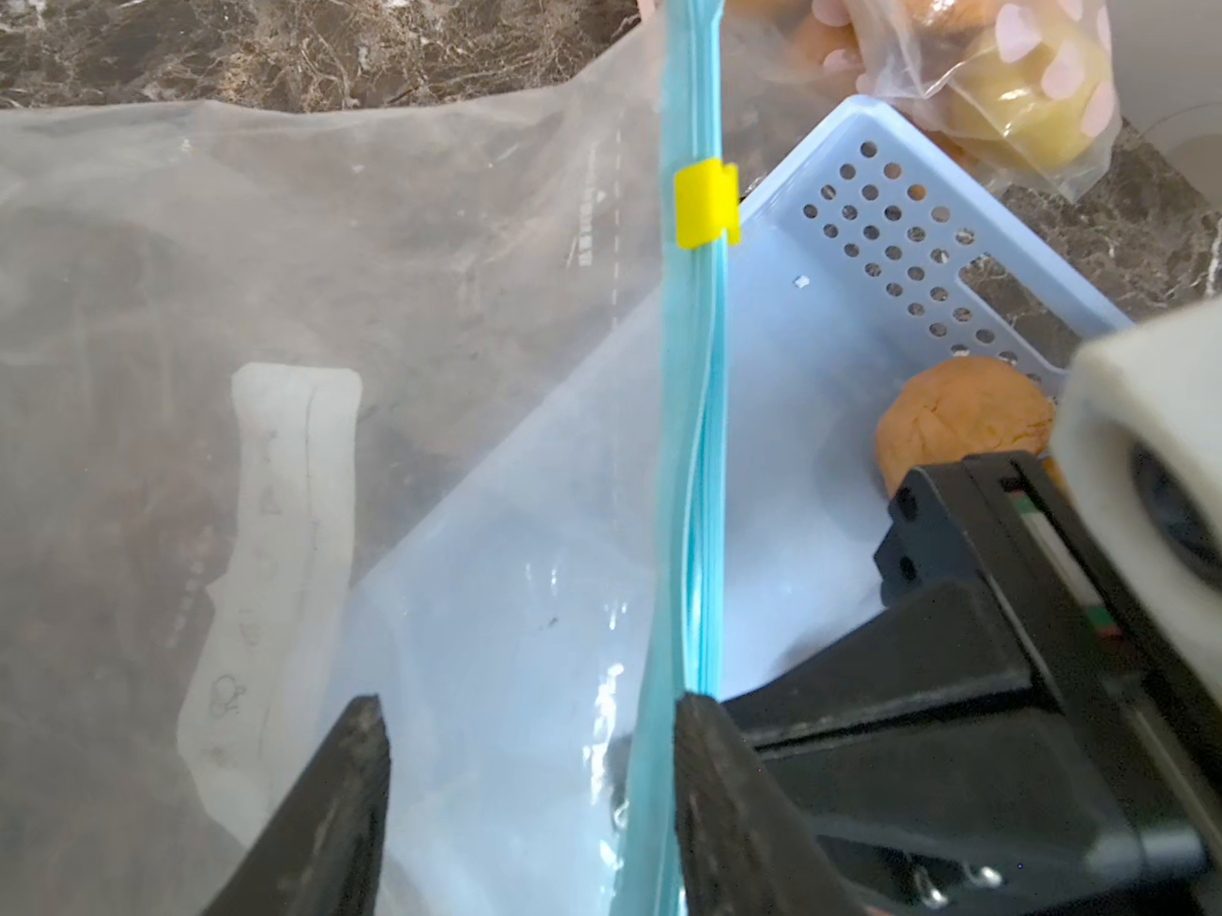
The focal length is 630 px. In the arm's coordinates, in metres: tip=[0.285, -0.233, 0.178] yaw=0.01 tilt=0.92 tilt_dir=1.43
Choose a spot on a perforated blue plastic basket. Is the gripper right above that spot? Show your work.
Perforated blue plastic basket: at (868, 223)
Spot straight below the gripper: (448, 703)
Gap right in the picture ≈ 0.204 m
Gap up in the picture ≈ 0.211 m
Picture right, in the arm's axes = (cos(yaw), sin(yaw)) = (cos(0.01), sin(0.01)) = (1.000, 0.010)
Picture up, in the arm's axes = (-sin(yaw), cos(yaw)) = (-0.010, 1.000)
Move = gap right × picture right + gap up × picture up = 0.204 × (1.000, 0.010) + 0.211 × (-0.010, 1.000) = (0.202, 0.213) m
Target = tip + move = (0.285, -0.233) + (0.202, 0.213) = (0.487, -0.020) m
Length of the move = √(0.202² + 0.213²) = 0.294 m
Lined up (within 0.02 m)? 0.294 ≥ 0.02, so no
